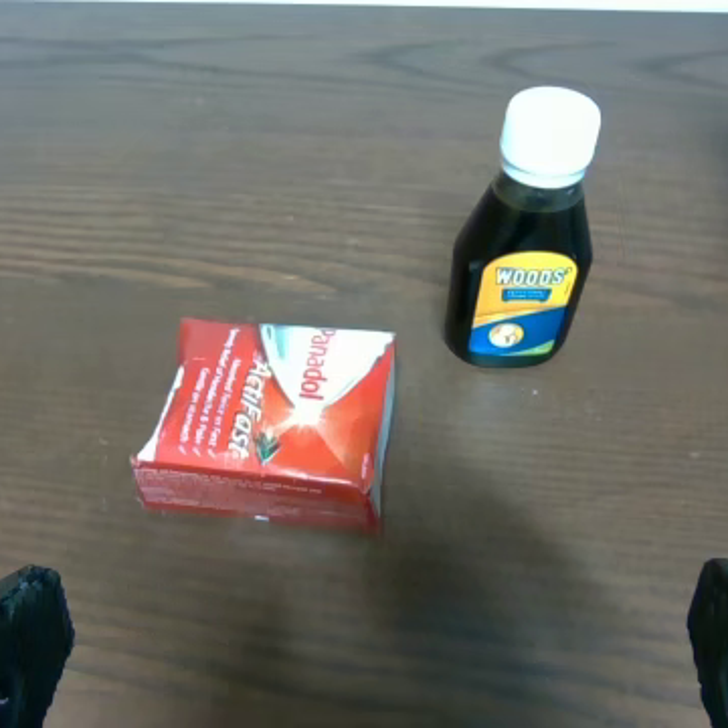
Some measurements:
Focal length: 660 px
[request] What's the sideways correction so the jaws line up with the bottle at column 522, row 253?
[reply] right: 5.7 cm
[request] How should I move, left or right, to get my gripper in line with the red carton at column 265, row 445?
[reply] left
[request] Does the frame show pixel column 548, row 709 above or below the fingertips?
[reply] below
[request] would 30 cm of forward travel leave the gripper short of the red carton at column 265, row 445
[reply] nope
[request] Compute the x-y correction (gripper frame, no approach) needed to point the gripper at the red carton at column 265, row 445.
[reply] left: 3.2 cm; down: 4.9 cm
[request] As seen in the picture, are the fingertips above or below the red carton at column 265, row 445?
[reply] below
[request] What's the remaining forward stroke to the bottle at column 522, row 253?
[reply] 15.8 cm
